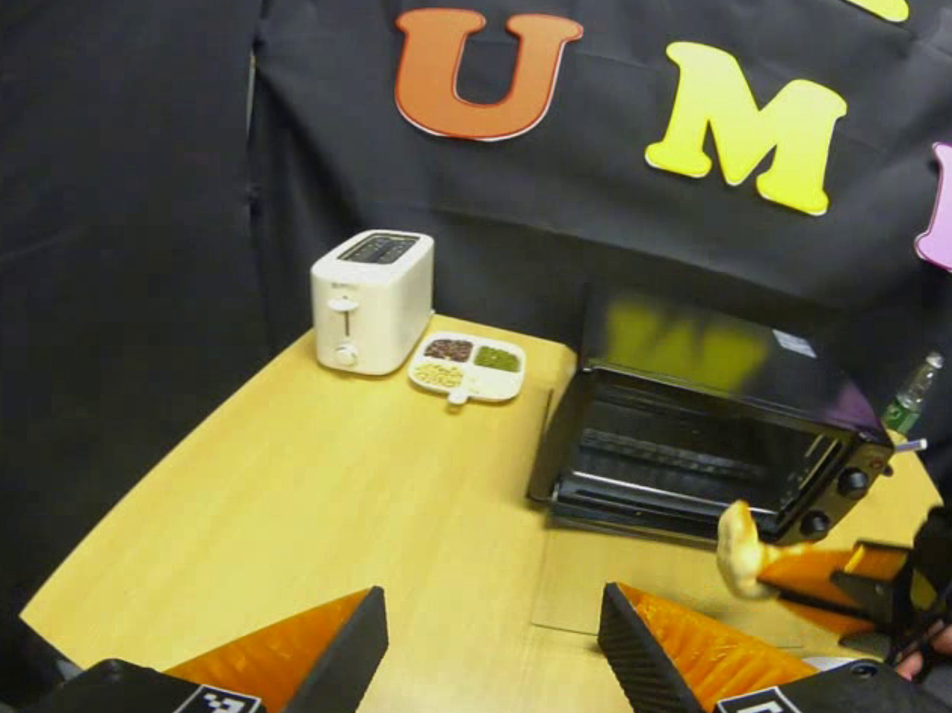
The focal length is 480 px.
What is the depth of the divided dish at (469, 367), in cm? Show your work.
Physical size ≈ 15.1 cm
Opposite edges: (409, 362), (525, 376)
Apparent size = √((525 − 409)² + (376 − 362)²) = 117 px
Depth = focal length × physical size / apparent size = 480 × 15.1 / 117 = 61.9 cm
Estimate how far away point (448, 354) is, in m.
0.638
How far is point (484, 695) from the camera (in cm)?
29.0
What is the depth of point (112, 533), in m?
0.312
